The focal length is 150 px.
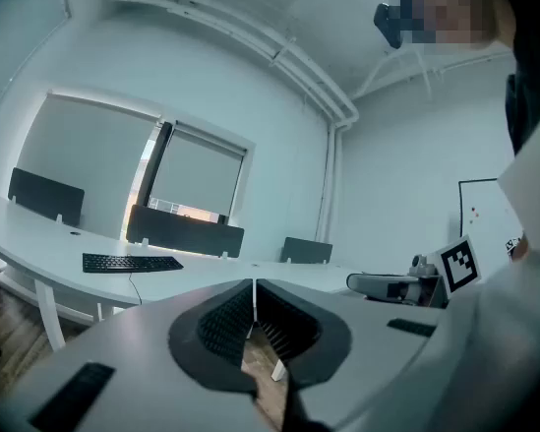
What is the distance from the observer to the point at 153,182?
3.064ft

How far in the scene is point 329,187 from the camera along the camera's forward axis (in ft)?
6.012

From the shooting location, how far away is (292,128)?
1495 mm

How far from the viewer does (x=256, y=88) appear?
3.933 ft

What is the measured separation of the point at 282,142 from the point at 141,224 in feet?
4.652

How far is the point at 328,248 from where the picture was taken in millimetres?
1731

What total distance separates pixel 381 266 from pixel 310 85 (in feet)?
7.035

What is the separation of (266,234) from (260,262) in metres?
0.258

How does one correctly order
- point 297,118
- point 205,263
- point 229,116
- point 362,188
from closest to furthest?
1. point 205,263
2. point 229,116
3. point 297,118
4. point 362,188

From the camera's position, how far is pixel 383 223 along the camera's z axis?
1.462 meters

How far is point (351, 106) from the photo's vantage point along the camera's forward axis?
4.990 ft

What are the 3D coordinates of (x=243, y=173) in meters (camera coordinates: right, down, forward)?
(-0.240, -0.389, 1.306)

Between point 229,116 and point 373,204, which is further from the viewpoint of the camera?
point 373,204

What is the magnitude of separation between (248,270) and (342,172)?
5.971 ft

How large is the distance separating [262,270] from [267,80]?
74.50 inches

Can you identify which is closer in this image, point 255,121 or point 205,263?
point 205,263

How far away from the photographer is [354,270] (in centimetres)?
155.6

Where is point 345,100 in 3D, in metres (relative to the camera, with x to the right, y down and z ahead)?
(0.977, -1.396, 1.457)

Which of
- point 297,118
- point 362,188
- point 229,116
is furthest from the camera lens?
point 362,188

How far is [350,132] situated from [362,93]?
1.938 feet

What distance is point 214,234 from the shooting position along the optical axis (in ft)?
3.227

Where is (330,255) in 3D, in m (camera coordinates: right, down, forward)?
(0.742, 0.486, 1.770)

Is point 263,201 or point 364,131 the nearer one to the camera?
point 263,201
